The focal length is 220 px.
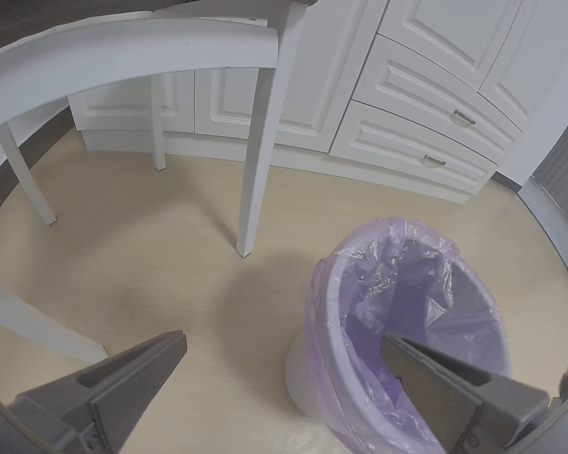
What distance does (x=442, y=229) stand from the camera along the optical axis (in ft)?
2.286

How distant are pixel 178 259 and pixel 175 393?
0.246 m

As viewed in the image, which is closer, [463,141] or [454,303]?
[454,303]

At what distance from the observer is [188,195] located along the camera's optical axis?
0.521m

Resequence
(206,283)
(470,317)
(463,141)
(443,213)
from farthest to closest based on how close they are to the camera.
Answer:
(443,213), (463,141), (206,283), (470,317)

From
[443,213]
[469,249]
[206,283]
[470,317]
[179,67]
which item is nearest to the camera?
[179,67]

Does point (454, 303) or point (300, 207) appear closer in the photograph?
point (454, 303)

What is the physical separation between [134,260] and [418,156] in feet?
2.871

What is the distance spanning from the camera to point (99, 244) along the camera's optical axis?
37.2cm

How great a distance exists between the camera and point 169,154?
2.001 ft

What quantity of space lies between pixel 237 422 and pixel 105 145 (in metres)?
0.809

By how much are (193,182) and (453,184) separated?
3.252ft

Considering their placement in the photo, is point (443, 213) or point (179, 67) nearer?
point (179, 67)

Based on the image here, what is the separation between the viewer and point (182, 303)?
35.1 cm

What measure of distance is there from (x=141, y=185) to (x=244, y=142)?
31.7 cm

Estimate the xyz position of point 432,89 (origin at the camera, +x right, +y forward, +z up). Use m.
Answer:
(0.420, 0.474, 0.390)

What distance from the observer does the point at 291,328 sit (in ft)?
1.203

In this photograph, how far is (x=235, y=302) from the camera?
37.6cm

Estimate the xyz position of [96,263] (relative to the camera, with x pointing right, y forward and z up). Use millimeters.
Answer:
(-380, 346, -73)

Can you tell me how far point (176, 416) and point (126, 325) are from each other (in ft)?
0.562

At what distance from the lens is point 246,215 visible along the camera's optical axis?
35.3 centimetres

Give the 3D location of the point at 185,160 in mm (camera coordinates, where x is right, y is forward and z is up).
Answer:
(-302, 609, 206)

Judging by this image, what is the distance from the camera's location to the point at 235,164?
2.117 ft
